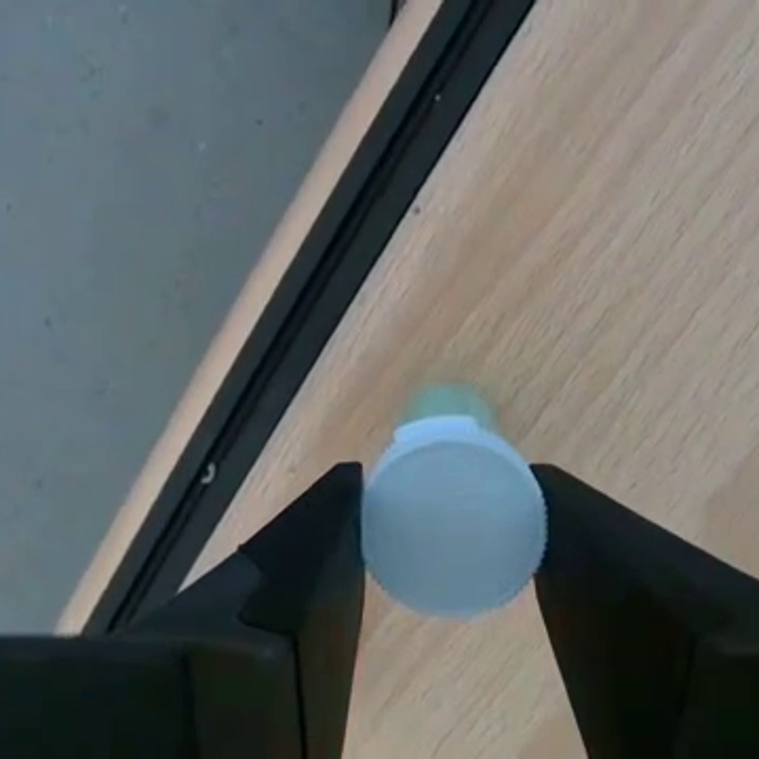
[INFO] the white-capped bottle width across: 1.0 inches
